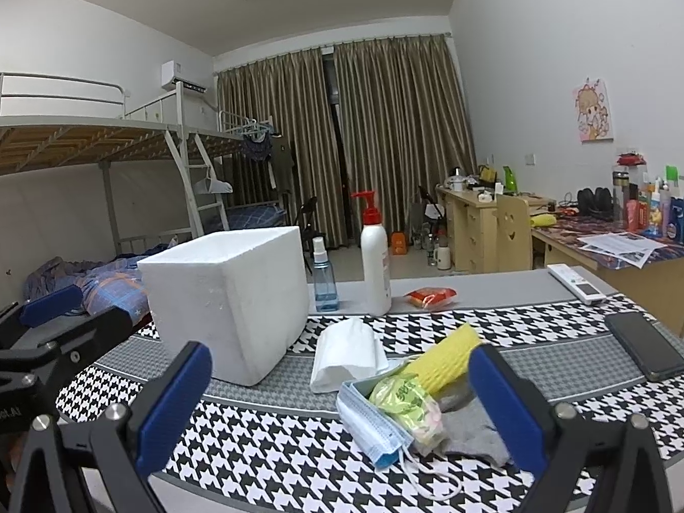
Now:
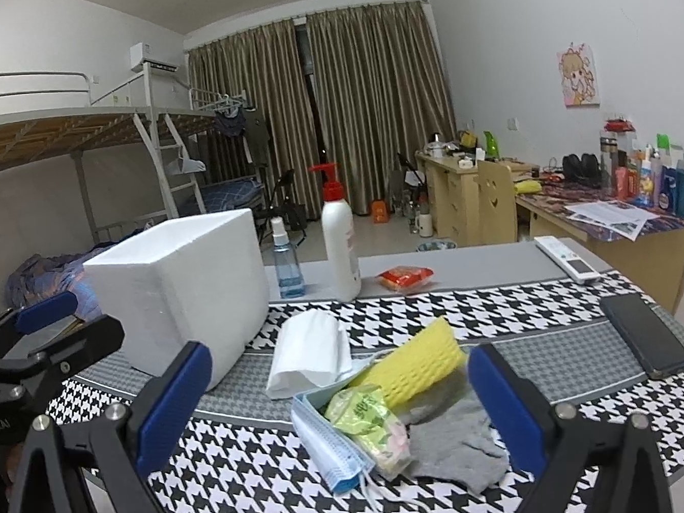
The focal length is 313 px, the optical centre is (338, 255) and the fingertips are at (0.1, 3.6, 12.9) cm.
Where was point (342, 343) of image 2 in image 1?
[377, 348]
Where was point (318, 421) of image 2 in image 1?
[363, 405]
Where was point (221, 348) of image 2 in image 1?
[268, 347]
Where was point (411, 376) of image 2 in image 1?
[442, 368]
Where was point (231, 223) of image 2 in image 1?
[284, 237]
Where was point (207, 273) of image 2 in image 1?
[263, 278]
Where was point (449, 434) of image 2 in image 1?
[473, 419]
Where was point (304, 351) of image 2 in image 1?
[347, 350]
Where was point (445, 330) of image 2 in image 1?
[470, 332]
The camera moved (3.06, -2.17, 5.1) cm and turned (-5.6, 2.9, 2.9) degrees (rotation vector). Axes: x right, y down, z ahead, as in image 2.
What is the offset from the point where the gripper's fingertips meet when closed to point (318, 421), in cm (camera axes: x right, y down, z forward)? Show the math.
In image 1: (363, 405)
Lens distortion: too large to triangulate
Estimated depth ≈ 21.8 cm
Right of the camera ≈ -1.6 cm
Down from the camera ≈ 12.9 cm
Offset = (right, down, depth) - fingertips = (-1.6, 12.9, 21.8) - (0.1, 3.6, 12.9) = (-1.7, 9.3, 8.9) cm
If I closed now, would that point be between the fingertips? no
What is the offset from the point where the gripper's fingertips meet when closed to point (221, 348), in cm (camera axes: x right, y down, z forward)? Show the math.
In image 1: (268, 347)
Lens distortion: too large to triangulate
Estimated depth ≈ 31.2 cm
Right of the camera ≈ -12.8 cm
Down from the camera ≈ 10.1 cm
Offset = (right, down, depth) - fingertips = (-12.8, 10.1, 31.2) - (0.1, 3.6, 12.9) = (-12.9, 6.5, 18.3) cm
If I closed now, would that point be between the fingertips? no
